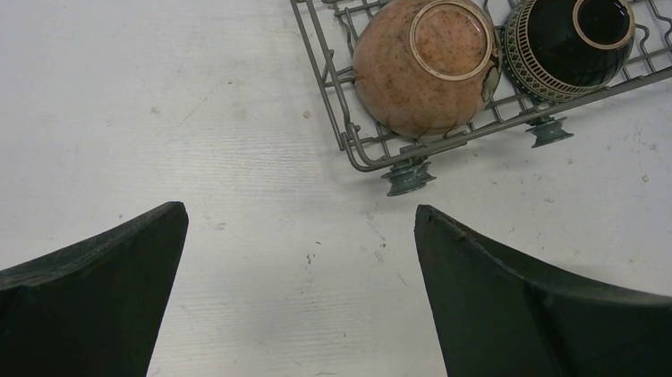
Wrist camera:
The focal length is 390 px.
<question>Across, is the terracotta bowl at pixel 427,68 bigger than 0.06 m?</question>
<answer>yes</answer>
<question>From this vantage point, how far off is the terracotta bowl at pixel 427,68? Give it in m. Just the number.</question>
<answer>0.289</answer>
